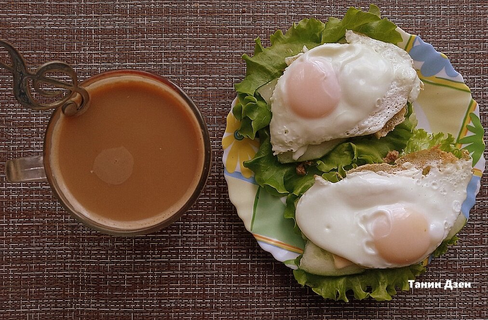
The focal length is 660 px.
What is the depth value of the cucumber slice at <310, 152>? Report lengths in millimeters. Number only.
465
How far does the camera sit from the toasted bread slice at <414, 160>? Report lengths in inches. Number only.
18.2
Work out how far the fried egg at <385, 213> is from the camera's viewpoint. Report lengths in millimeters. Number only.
441
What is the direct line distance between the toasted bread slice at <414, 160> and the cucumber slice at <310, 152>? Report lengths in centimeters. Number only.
7.3
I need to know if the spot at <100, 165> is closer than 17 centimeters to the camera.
no
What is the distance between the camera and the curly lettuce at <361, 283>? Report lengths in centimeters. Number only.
46.0
